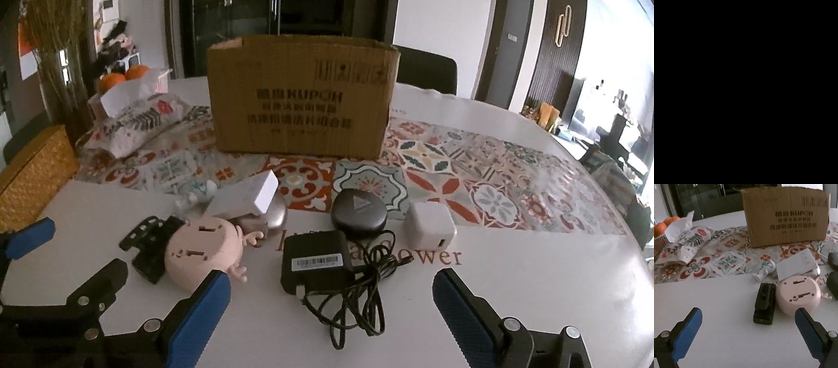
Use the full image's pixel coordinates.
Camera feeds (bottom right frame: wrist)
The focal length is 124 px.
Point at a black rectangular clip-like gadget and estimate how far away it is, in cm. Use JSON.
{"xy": [764, 303], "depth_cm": 15.0}
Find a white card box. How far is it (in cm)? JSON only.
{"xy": [797, 264], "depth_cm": 21.1}
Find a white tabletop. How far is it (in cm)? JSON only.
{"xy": [729, 349], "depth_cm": 15.2}
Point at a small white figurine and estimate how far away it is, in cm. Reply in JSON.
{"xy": [764, 270], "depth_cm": 23.2}
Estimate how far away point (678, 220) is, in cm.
30.3
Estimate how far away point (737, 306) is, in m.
0.207
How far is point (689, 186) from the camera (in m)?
1.242
